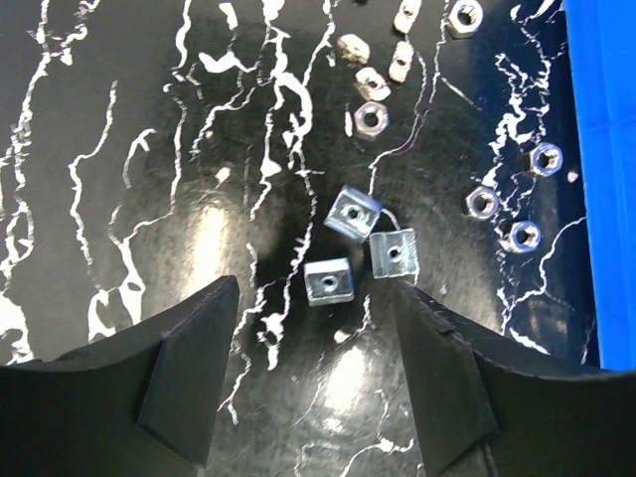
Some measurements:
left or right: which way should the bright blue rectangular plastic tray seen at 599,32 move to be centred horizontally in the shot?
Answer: left
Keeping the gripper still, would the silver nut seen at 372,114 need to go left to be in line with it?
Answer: yes
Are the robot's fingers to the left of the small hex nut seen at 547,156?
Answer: yes
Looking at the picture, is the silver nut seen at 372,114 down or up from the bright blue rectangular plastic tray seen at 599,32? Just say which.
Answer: down
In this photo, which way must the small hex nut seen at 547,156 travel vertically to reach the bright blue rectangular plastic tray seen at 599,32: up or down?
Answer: up
